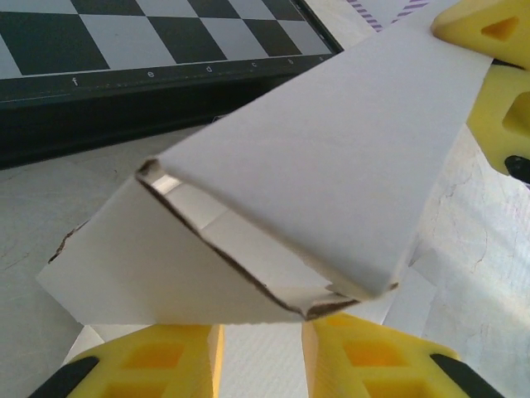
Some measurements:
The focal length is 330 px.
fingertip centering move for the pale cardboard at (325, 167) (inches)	right 0, up 2
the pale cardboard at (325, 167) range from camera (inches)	2
